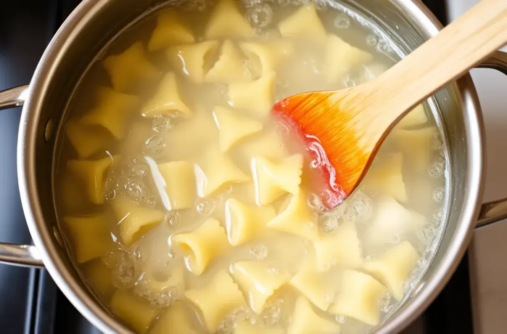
How wide is the bow-tie pasta piece at (392, 222) where the fingers would close on it? Tell me briefly. -> Somewhere near 2.5cm.
